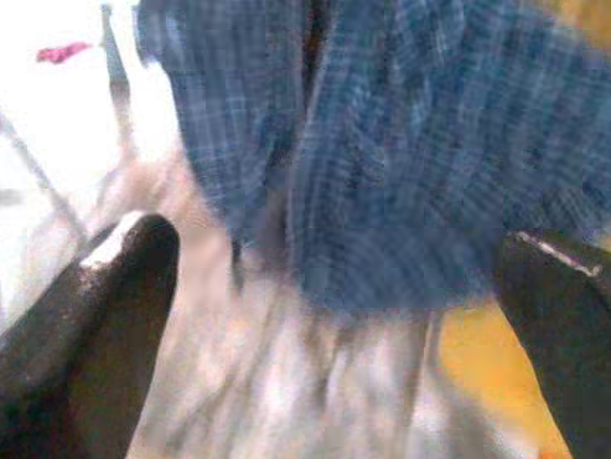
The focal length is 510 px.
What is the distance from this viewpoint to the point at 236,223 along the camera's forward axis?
0.490 m

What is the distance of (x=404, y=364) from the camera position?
37.12 inches

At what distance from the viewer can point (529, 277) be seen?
3.61 inches

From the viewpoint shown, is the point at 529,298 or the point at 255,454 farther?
the point at 255,454

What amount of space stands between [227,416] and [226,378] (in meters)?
0.065

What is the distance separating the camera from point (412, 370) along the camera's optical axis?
934mm

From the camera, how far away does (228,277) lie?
41.22 inches

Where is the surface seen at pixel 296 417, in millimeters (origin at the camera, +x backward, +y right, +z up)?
(-867, -14, -317)

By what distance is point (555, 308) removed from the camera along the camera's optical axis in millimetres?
83

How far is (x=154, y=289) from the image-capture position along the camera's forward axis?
89 mm

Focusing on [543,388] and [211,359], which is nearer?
[543,388]

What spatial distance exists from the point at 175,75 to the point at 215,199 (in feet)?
0.393

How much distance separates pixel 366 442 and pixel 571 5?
72.2 cm

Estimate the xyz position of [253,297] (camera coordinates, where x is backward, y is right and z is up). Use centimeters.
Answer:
(-101.8, -10.3, -13.5)

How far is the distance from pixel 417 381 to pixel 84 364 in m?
0.924

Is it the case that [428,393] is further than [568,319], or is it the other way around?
[428,393]

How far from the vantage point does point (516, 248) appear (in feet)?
0.315

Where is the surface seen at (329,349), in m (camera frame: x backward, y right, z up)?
(-0.953, 0.044, -0.223)

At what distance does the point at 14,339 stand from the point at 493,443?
0.939 meters

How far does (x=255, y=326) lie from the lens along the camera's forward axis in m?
0.973

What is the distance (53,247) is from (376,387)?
71.8 cm
